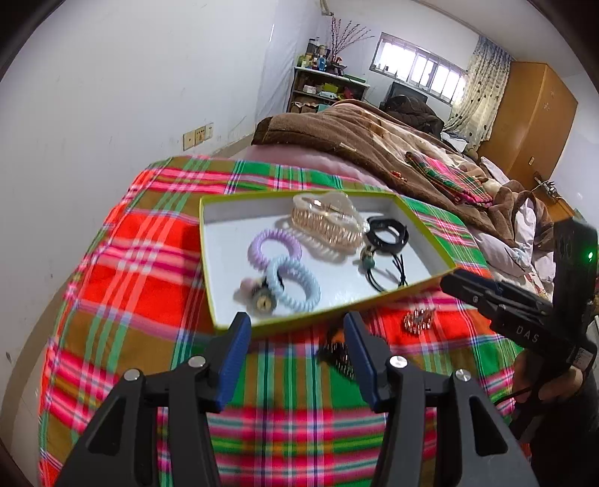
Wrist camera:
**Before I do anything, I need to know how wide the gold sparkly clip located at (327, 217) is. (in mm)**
60 millimeters

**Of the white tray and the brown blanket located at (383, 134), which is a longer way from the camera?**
the brown blanket

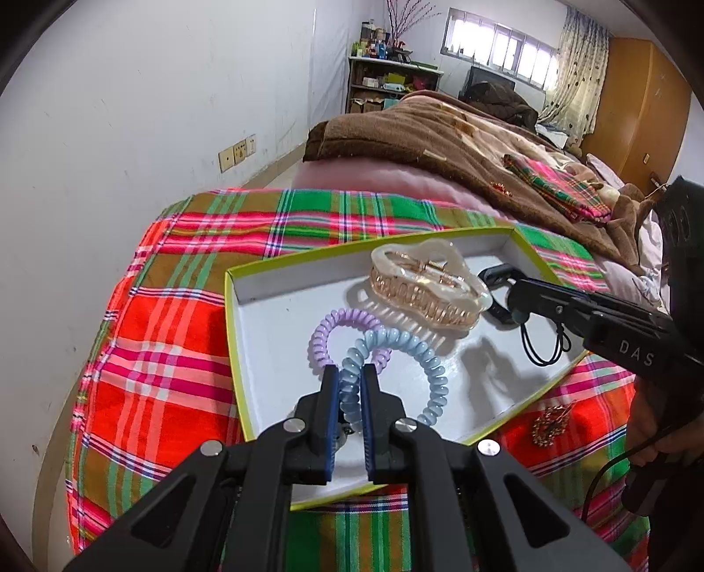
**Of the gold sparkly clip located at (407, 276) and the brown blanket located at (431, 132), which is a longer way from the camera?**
the brown blanket

